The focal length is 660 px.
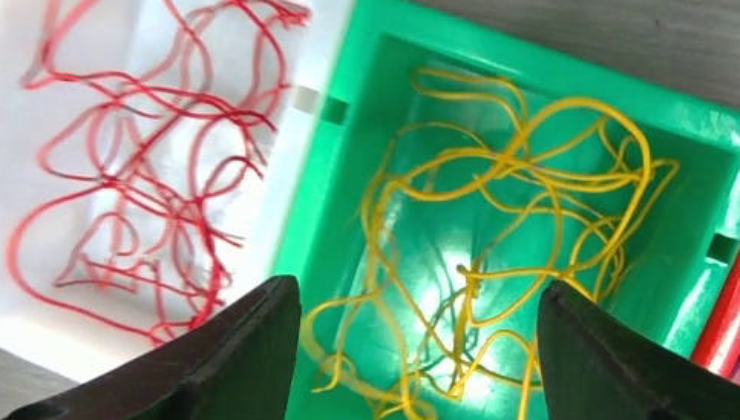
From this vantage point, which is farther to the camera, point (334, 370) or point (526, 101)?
point (334, 370)

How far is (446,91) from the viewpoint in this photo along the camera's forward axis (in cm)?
24.2

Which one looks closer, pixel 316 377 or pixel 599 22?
pixel 599 22

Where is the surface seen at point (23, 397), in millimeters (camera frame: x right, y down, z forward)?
(-164, 90, 329)

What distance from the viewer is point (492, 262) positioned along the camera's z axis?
0.26 meters

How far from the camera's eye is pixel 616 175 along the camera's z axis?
0.23 metres

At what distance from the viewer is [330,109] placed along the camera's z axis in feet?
0.62

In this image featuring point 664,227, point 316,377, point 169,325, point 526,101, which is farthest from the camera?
point 169,325

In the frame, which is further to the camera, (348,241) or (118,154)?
(118,154)

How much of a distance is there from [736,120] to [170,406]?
0.15m

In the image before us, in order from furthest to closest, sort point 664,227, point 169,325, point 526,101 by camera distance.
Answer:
point 169,325
point 526,101
point 664,227

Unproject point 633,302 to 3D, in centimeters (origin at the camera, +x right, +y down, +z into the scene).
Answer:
(8.8, 3.1, 21.4)

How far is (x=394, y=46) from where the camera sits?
19.1cm

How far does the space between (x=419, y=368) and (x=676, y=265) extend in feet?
0.39

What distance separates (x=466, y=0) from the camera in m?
0.25

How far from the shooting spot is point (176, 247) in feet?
0.95

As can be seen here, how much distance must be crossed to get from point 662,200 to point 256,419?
165 millimetres

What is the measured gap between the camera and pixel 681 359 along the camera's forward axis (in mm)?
90

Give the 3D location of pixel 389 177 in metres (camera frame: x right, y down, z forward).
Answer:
(0.008, -0.012, 0.252)

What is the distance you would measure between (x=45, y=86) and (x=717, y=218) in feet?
0.71

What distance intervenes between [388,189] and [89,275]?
13.6 cm

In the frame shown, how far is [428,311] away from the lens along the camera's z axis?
0.881ft

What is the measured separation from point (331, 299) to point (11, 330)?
0.417 feet
